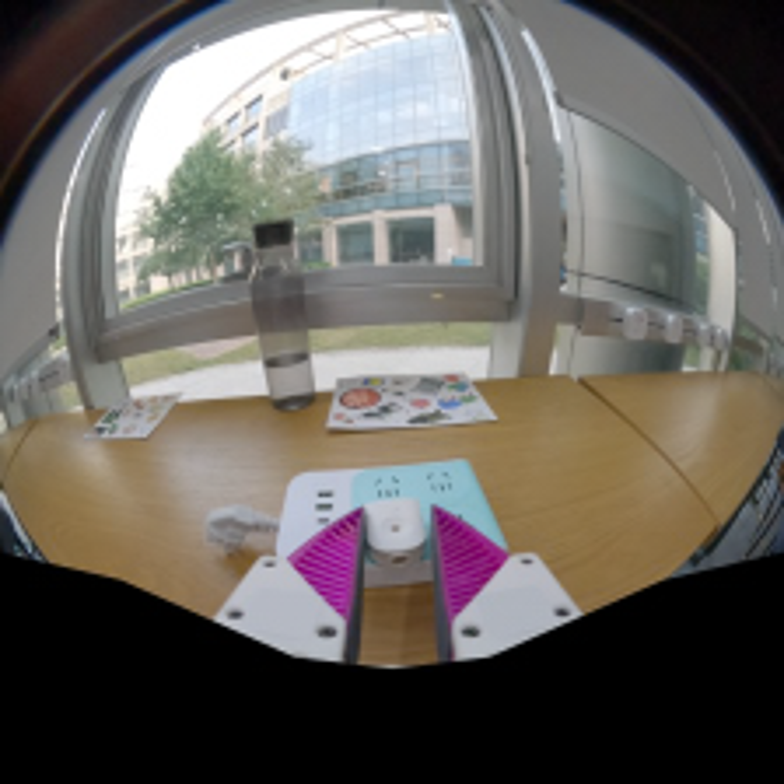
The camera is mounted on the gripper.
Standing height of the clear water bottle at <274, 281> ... 23.8 centimeters
